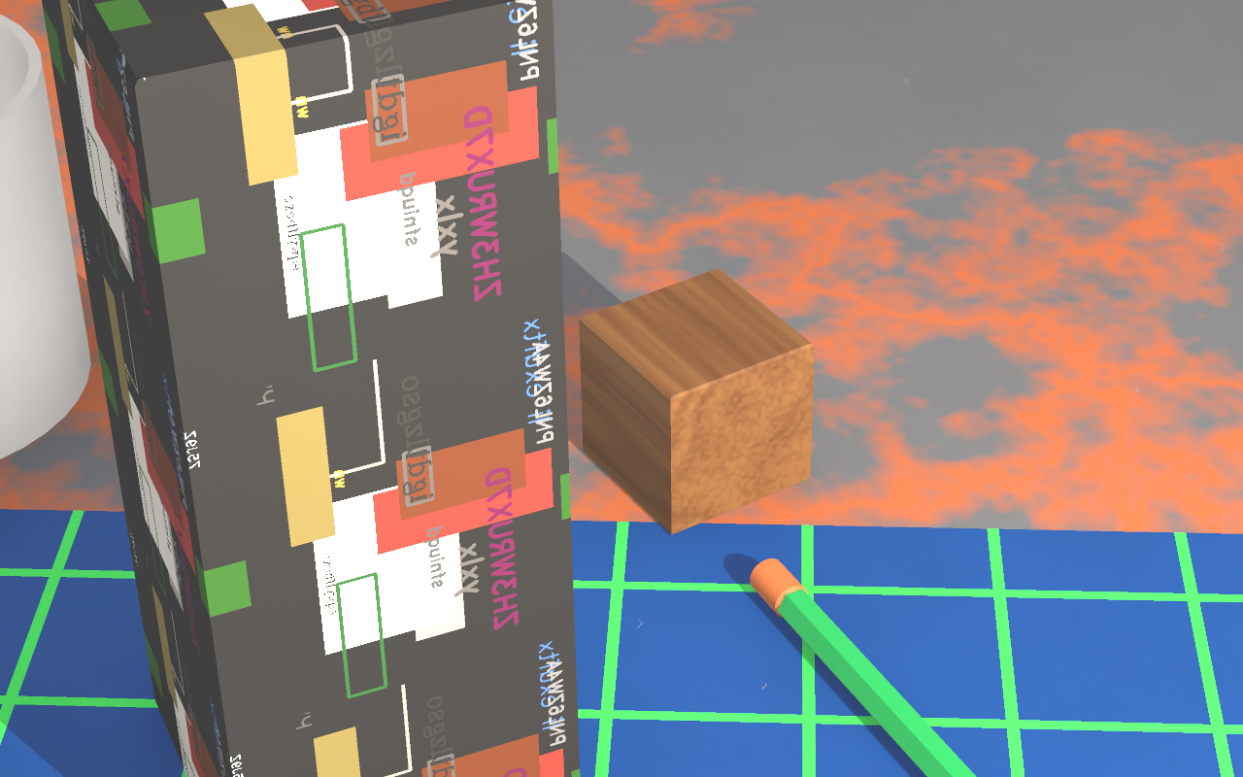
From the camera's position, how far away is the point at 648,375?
1.950 ft

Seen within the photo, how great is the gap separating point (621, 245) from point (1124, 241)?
0.454 feet

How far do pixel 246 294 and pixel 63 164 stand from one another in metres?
0.35

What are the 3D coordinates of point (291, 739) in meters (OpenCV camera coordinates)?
(-0.061, 0.065, 0.482)

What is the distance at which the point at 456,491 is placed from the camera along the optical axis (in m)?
0.47

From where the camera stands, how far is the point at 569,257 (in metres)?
0.71

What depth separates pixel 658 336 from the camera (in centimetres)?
60.7

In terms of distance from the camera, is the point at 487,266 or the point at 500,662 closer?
the point at 487,266

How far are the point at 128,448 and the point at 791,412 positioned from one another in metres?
0.17

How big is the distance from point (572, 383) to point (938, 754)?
0.17m

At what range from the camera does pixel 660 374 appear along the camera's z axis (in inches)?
23.40

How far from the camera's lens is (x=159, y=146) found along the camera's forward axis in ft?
1.33

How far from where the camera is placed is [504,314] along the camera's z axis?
44.9 cm

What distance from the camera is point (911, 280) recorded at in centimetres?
69.9

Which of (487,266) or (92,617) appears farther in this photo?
(92,617)

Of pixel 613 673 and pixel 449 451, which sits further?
pixel 613 673

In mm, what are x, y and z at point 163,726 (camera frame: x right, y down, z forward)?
(-99, 73, 559)

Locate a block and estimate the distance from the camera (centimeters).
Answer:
(696, 399), 59.1 centimeters
